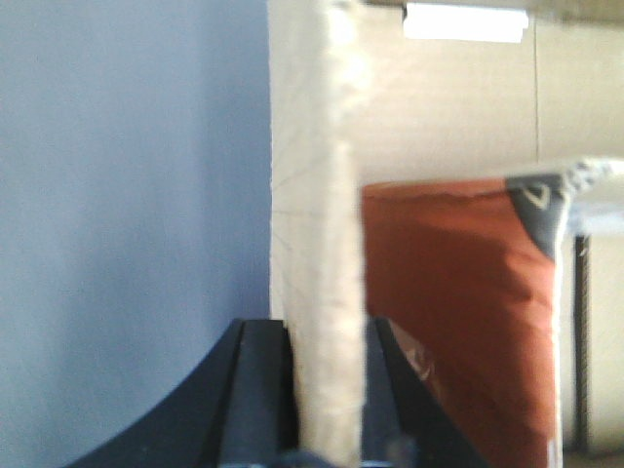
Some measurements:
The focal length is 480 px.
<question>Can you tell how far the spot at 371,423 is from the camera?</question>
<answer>7.1 cm.</answer>
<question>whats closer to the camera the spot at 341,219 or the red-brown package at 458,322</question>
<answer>The spot at 341,219.</answer>
